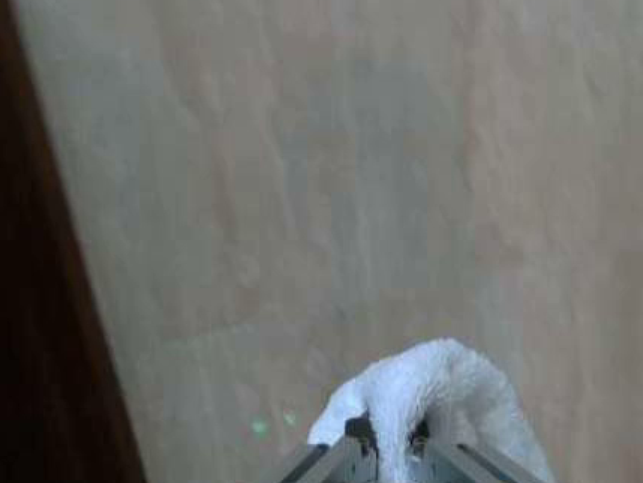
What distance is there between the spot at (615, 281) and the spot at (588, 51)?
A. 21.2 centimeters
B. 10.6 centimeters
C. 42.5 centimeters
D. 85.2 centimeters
B.
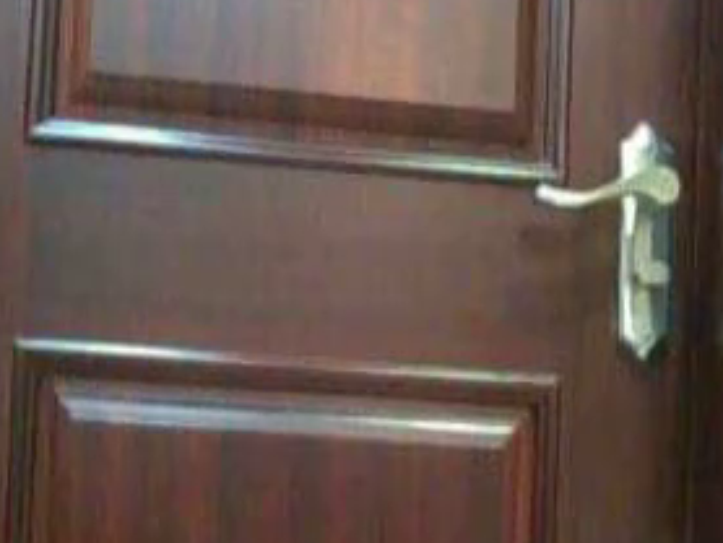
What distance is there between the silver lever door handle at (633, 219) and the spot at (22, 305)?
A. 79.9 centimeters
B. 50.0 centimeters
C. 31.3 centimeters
B.
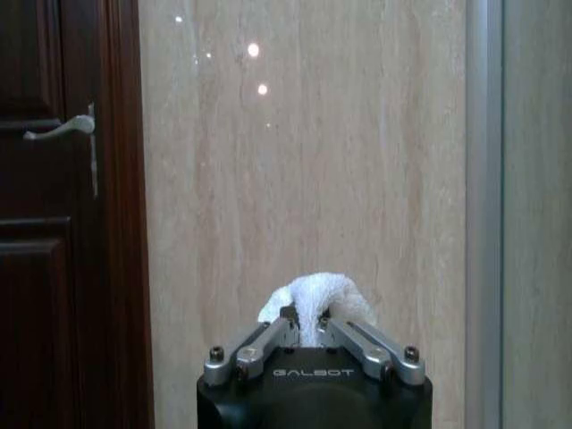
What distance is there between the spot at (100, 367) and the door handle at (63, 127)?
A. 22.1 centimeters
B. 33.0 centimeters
B.
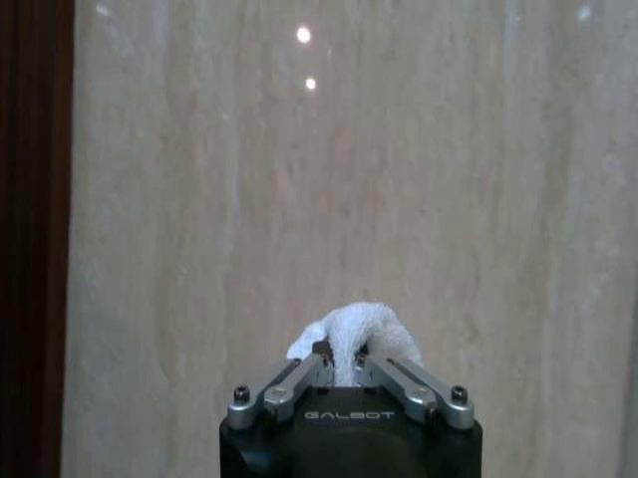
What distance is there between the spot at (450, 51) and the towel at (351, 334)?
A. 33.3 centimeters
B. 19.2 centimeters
B.
